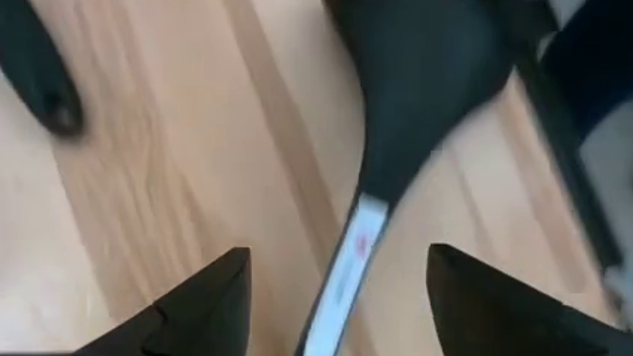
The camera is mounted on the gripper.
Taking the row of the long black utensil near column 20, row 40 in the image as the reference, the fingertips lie below it.
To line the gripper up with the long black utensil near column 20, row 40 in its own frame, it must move 0.044 m up.
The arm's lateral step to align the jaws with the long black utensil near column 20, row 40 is 0.127 m left.
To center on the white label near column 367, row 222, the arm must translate right.
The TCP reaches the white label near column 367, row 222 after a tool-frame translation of 0.015 m right, 0.024 m down and 0.079 m forward.
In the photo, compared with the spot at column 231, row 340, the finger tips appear higher.
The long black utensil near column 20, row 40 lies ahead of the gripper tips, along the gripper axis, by 0.109 m.
